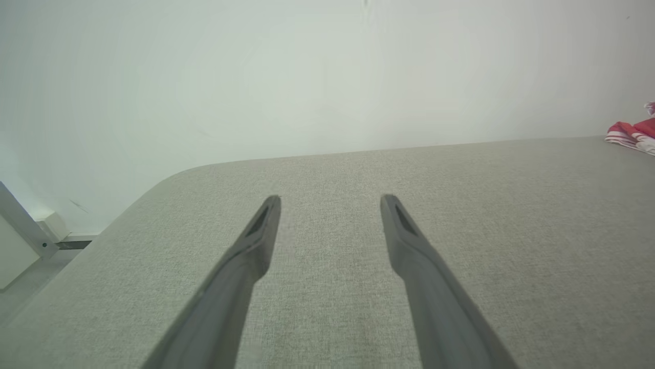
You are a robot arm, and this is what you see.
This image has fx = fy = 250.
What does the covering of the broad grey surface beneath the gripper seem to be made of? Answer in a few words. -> Woven fabric
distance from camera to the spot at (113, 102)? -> 22.6 in
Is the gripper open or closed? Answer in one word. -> Open
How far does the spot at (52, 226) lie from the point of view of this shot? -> 29.0 in
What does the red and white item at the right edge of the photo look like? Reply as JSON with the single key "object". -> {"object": "cloth"}
